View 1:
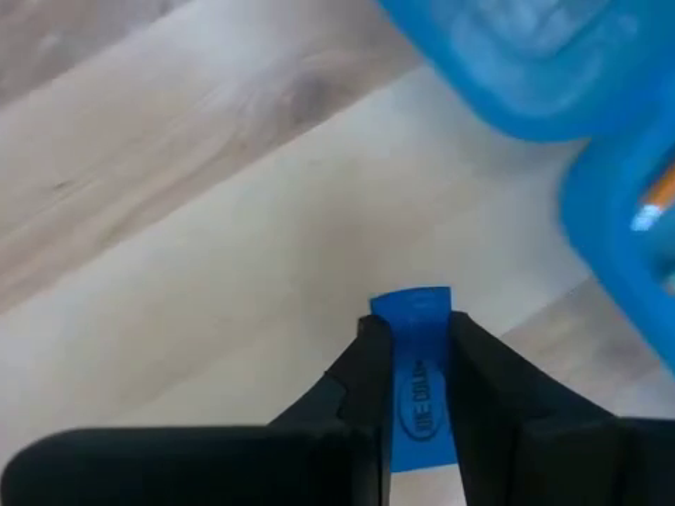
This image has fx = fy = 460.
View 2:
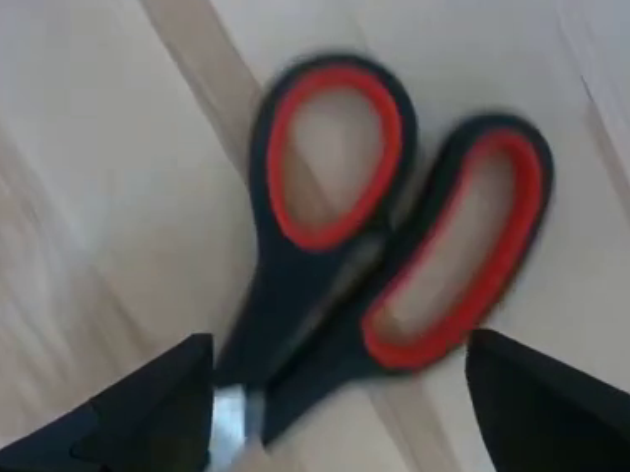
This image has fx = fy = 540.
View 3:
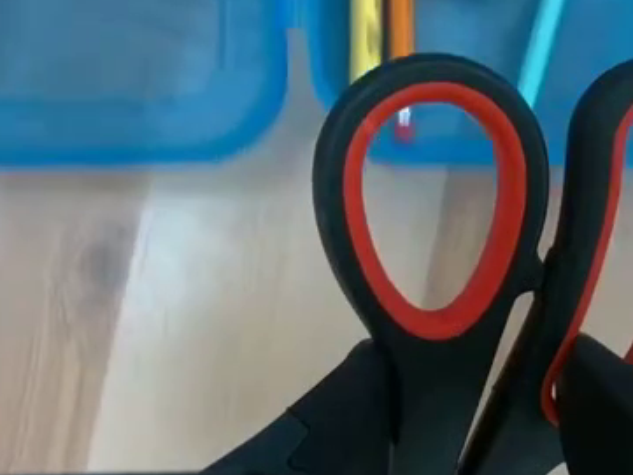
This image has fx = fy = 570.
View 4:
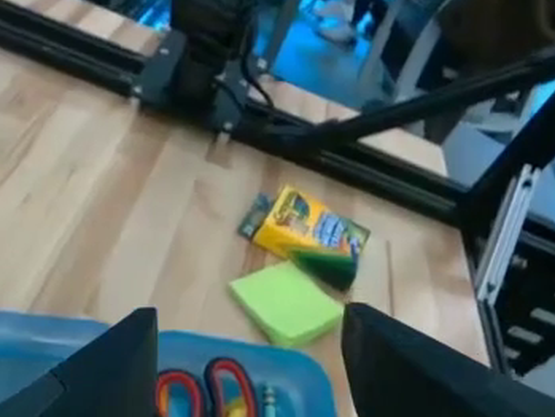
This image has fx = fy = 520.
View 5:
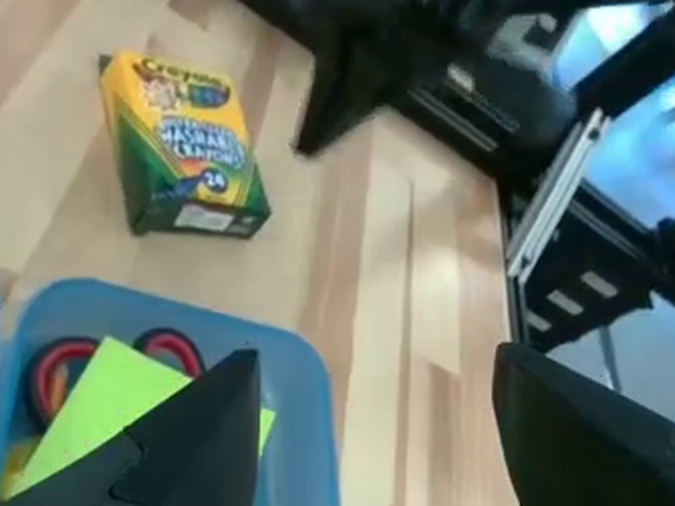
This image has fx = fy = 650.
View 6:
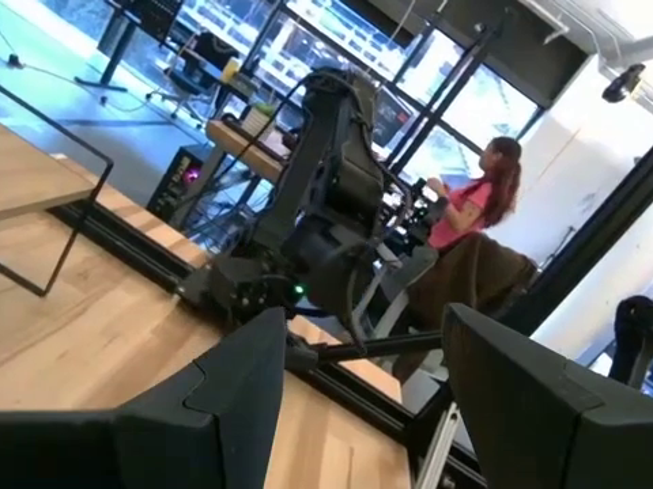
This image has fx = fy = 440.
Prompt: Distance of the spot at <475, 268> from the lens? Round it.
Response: 178 centimeters

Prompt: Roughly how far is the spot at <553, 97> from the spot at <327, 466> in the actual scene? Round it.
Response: 451 centimeters

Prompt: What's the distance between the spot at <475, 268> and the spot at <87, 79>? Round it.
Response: 397 centimeters

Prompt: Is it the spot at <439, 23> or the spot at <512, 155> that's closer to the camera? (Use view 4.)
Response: The spot at <512, 155>

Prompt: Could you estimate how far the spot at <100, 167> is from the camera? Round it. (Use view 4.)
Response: 49 centimeters

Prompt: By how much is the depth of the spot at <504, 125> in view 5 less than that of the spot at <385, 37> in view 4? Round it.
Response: 138 centimeters

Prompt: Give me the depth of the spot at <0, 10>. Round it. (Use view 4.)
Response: 59 centimeters

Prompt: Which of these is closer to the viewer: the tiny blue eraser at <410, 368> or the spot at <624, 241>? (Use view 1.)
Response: The tiny blue eraser at <410, 368>

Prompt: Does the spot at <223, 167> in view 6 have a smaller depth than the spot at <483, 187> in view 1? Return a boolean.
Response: False

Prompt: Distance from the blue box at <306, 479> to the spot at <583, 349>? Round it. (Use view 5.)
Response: 223 centimeters

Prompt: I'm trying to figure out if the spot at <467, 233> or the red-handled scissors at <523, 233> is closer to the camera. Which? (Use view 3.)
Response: The red-handled scissors at <523, 233>

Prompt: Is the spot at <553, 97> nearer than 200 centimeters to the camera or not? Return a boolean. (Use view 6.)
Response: False

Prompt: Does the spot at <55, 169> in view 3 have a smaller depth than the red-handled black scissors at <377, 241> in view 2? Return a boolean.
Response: False

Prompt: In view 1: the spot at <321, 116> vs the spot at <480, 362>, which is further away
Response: The spot at <321, 116>

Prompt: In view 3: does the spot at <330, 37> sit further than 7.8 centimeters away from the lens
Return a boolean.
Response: True

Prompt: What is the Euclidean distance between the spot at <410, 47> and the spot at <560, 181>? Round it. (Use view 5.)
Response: 31 centimeters

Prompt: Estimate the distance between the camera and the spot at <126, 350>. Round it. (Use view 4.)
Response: 8 centimeters

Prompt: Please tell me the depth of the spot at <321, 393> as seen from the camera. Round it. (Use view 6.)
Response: 67 centimeters

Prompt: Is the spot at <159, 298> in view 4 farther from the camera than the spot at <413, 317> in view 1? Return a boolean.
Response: True

